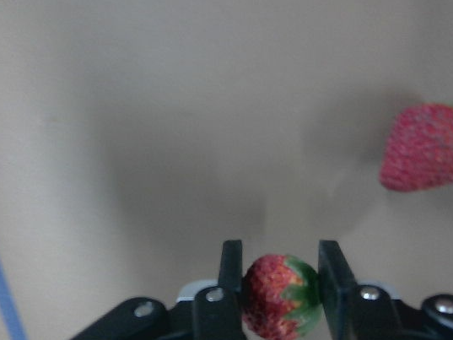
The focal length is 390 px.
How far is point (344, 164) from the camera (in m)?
0.164
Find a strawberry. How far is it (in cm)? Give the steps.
Pixel: (434, 148)
Opposite edges: (431, 104), (431, 186)
Span in the image = 186 - 104 = 82 px
True span: about 2.9 cm
Depth = focal length * true span / span in the image = 390 * 2.9 / 82 = 13.8 cm
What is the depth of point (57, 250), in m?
0.189
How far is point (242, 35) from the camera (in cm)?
15.1
